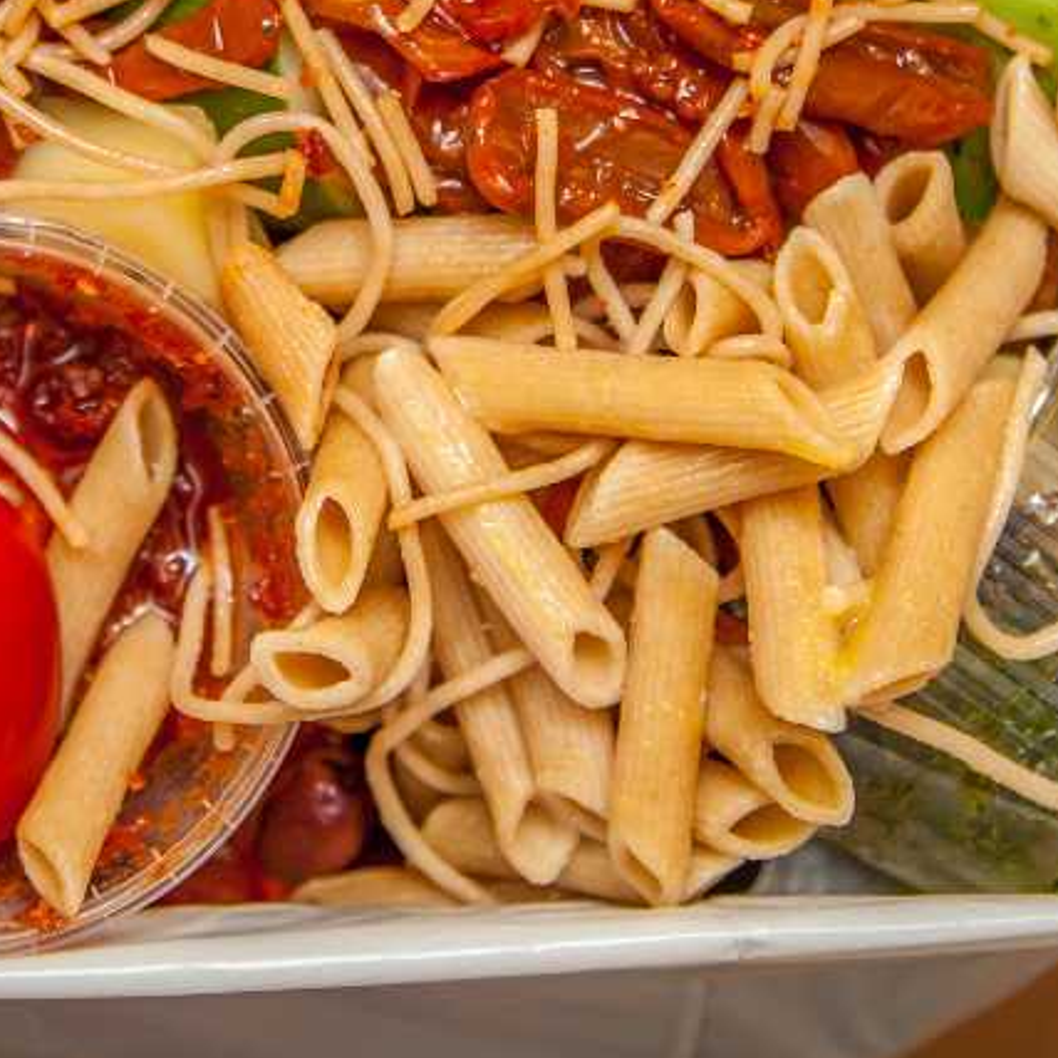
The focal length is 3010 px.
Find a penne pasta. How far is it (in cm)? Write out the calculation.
Location: (633, 395)
Opposite edges: (434, 362), (826, 424)
Size in pixels = sqrt((826 - 434)**2 + (424 - 362)**2) = 397 px
True size ~ 4.8 cm
Depth = focal length * true size / size in pixels = 3010 * 4.8 / 397 = 36.4 cm
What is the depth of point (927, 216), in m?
0.376
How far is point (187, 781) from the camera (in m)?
0.375
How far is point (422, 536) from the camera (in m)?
0.373
